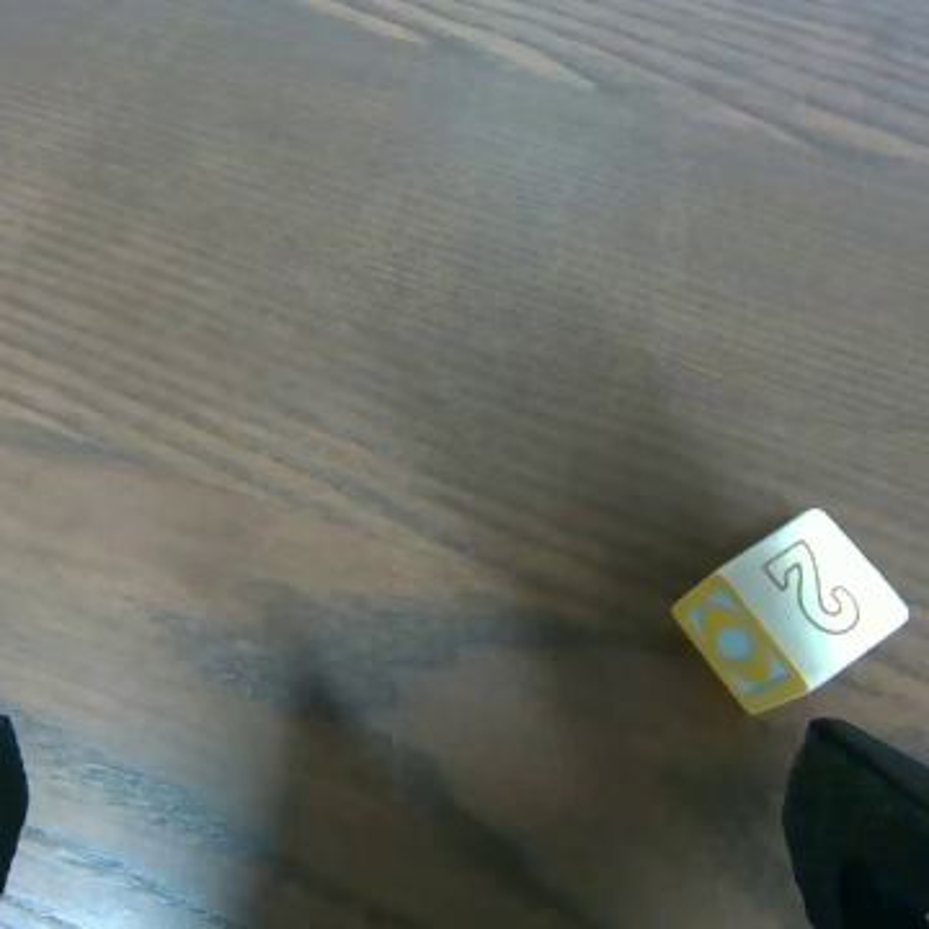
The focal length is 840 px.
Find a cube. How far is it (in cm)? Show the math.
Location: (796, 607)
Edge pixels: (713, 667), (864, 558)
Span in the image = √((864 - 713)² + (667 - 558)²) = 186 px
True span ≈ 4.0 cm
Distance from the camera = focal length · true span / span in the image = 840 · 4.0 / 186 = 18.1 cm
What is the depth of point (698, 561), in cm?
20.9
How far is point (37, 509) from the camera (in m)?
0.21
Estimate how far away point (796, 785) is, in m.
0.09
